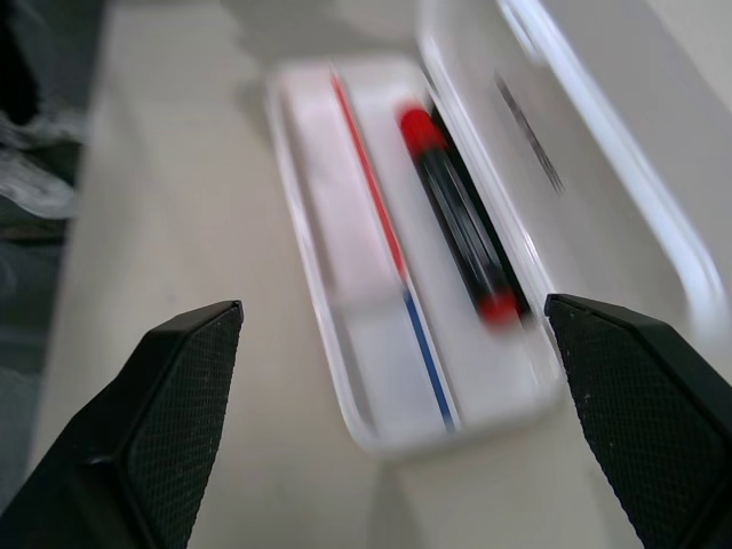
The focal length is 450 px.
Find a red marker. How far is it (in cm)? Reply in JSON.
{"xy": [471, 246], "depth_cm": 20.2}
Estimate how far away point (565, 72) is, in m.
0.132
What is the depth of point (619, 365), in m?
0.075
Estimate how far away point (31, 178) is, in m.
0.944
